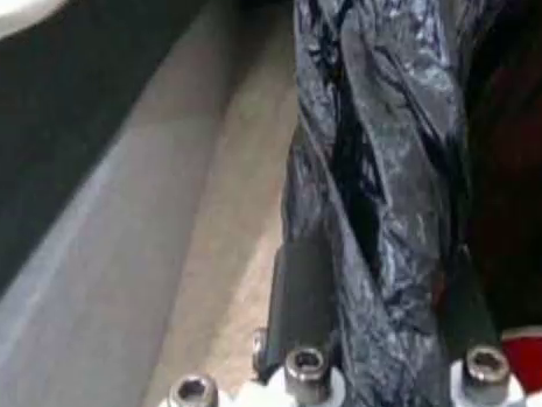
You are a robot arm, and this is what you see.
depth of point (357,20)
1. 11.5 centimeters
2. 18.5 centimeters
1
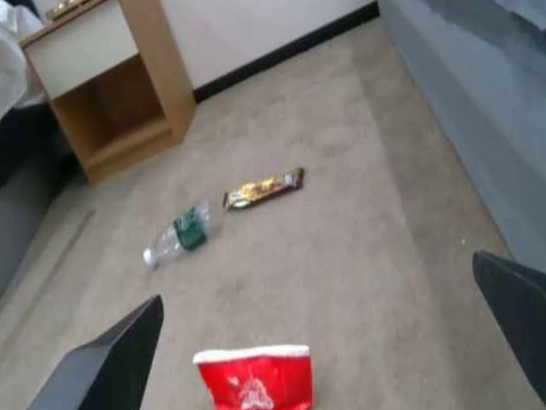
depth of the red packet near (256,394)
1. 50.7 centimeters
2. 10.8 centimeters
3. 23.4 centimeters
1
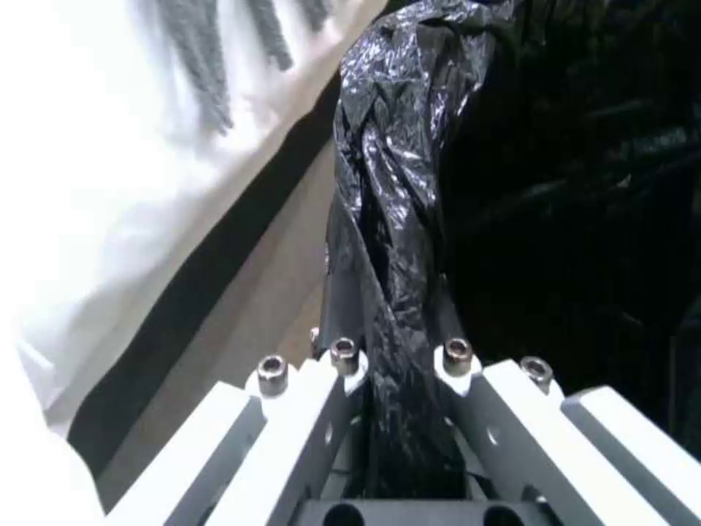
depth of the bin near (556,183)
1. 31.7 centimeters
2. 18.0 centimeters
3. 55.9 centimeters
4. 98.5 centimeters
2
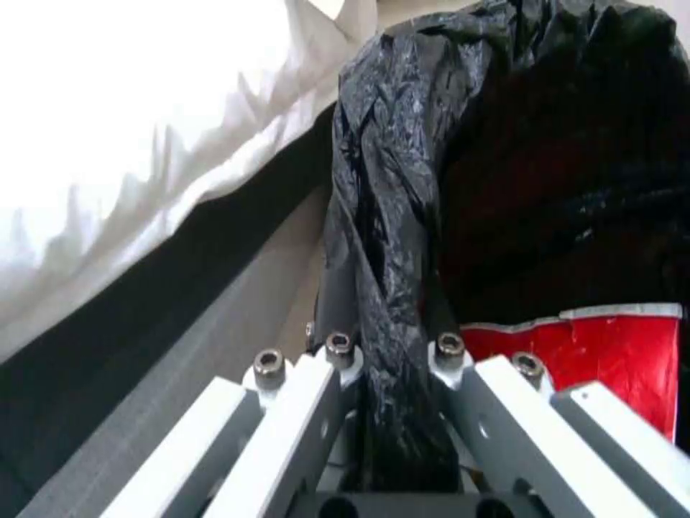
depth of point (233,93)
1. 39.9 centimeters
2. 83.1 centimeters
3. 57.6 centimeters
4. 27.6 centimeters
1
